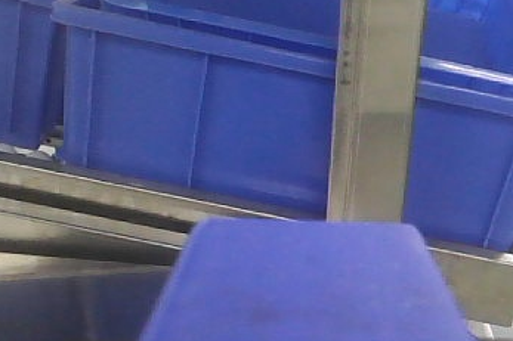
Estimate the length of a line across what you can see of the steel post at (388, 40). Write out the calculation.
Real size ~ 6.0 cm
Endpoints: (341, 38), (421, 43)
Apparent size = sqrt((421 - 341)**2 + (43 - 38)**2) = 80 px
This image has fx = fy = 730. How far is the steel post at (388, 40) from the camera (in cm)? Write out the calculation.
Distance from the camera = focal length * real size / apparent size = 730 * 6.0 / 80 = 54.8 cm
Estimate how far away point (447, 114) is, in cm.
64.7
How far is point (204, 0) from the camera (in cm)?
91.0
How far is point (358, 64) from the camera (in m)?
0.569
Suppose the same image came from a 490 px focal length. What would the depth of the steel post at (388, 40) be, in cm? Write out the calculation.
Distance from the camera = focal length * real size / apparent size = 490 * 6.0 / 80 = 36.8 cm
